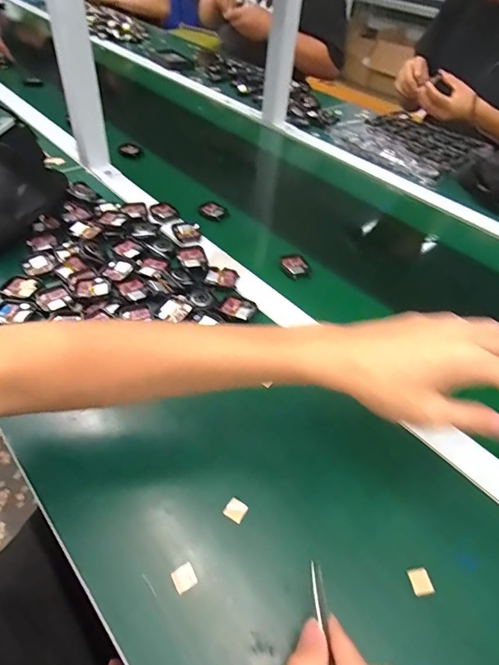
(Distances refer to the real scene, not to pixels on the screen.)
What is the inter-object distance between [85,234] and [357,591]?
0.53m

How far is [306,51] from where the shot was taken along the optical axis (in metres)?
1.26

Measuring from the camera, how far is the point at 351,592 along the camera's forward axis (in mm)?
360

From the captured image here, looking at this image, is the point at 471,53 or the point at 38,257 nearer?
the point at 38,257

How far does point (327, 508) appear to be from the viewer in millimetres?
401

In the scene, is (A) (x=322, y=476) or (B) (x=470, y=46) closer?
(A) (x=322, y=476)

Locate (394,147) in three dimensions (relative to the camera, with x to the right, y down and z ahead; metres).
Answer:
(0.308, -0.392, 0.882)

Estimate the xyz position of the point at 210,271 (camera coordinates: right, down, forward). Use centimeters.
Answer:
(-5.1, -8.0, 54.6)

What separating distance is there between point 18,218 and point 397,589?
0.58 metres

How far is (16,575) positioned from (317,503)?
1.139ft

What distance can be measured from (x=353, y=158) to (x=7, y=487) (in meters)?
1.17

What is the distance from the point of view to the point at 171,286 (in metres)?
0.52

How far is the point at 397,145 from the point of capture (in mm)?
890

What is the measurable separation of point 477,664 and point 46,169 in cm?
78.7

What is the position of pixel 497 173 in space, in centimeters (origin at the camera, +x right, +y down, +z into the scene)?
(44.3, -28.3, 74.2)

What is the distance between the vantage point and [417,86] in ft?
3.25

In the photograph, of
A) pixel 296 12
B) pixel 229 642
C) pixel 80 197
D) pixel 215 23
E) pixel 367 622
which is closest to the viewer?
pixel 229 642

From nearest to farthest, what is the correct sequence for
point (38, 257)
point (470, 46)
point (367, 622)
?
point (367, 622) < point (38, 257) < point (470, 46)

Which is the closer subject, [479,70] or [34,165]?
[34,165]

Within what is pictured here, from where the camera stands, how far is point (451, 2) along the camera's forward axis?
106.3cm

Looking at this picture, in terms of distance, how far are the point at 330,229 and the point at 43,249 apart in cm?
104.5

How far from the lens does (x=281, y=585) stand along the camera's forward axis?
372mm

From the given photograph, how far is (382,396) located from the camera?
292 millimetres
